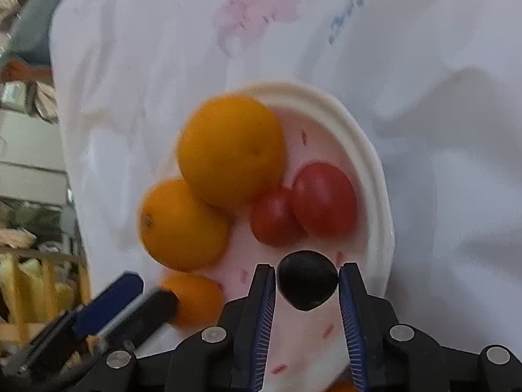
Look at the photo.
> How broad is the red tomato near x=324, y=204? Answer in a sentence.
A grasp on the red tomato near x=324, y=204 requires a jaw opening of about 0.031 m.
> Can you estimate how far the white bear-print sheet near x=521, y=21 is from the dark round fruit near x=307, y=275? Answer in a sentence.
A string stretched from the dark round fruit near x=307, y=275 to the white bear-print sheet near x=521, y=21 would measure 0.151 m.
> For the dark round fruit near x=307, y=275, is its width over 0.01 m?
Yes.
